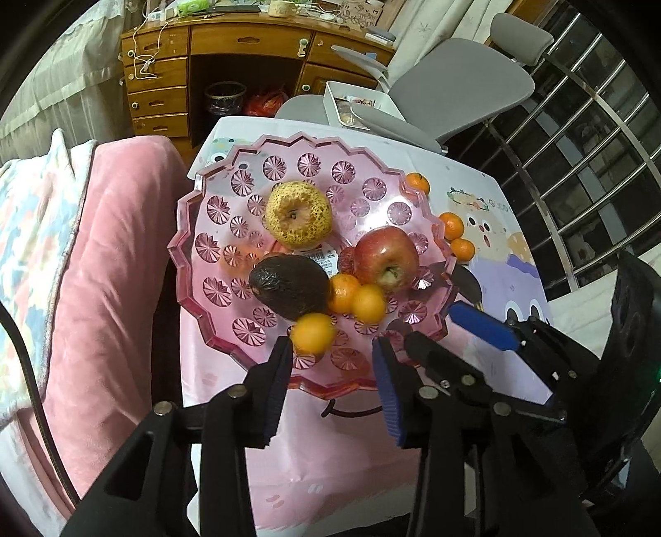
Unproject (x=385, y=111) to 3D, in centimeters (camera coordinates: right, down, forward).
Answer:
(20.8, -62.3, 77.3)

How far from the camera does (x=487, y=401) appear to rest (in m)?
0.090

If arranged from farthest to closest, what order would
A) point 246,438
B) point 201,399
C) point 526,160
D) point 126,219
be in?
point 526,160 → point 126,219 → point 201,399 → point 246,438

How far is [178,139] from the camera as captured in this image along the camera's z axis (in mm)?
1004

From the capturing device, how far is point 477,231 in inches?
16.03

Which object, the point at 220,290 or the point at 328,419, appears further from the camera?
the point at 328,419

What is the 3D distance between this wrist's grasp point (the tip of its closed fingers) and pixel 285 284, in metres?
0.071

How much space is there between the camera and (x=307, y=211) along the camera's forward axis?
0.232m

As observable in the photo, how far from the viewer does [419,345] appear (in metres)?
0.137

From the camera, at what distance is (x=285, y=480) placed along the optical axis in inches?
7.30

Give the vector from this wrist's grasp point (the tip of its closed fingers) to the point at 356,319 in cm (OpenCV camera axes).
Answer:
(2.8, 0.4, 12.3)

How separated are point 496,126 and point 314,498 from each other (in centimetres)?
104.5

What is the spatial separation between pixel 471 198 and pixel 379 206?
0.287 meters

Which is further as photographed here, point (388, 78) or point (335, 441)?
point (388, 78)

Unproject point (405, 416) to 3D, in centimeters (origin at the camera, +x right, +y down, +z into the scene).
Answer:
(2.4, 4.3, 7.0)

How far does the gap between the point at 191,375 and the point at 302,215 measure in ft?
0.603

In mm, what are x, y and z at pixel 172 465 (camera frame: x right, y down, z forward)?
(-44, 52, 47)

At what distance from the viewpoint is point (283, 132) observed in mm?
358

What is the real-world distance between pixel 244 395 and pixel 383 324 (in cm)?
18.5

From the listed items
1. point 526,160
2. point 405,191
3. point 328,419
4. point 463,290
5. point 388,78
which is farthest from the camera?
point 388,78

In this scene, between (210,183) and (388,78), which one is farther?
(388,78)

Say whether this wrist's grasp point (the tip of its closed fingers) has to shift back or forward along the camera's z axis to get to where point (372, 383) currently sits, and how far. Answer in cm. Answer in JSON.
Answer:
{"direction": "forward", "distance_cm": 4.7}

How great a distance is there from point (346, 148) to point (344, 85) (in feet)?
2.270

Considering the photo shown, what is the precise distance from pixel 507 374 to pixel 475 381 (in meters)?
0.307

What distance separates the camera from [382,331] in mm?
236

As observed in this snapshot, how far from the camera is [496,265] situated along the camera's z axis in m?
0.391

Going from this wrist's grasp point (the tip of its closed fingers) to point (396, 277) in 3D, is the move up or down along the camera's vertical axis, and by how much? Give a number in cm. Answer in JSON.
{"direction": "up", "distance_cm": 3.8}
